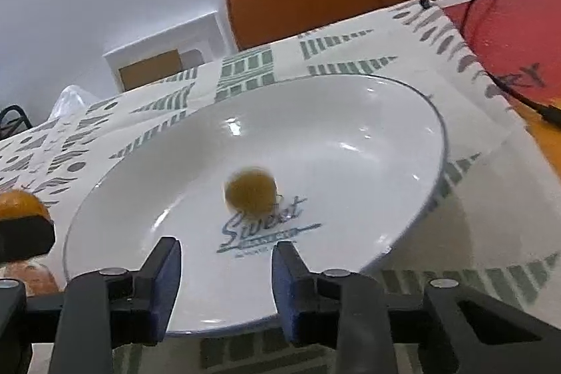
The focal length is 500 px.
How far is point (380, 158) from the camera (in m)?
0.255
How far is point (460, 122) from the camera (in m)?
0.260
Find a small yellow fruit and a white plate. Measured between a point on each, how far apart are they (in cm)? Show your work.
Small yellow fruit: pixel (251, 189), depth ≈ 26.7 cm
White plate: pixel (355, 150), depth ≈ 27.6 cm
Difference across the image ≈ 6.3 cm
Depth difference = 27.6 - 26.7 = 0.9 cm
Straight-line distance = √(difference across the image² + depth difference²) = √(6.3² + 0.9²) = 6.4 cm
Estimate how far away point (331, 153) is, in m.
0.289
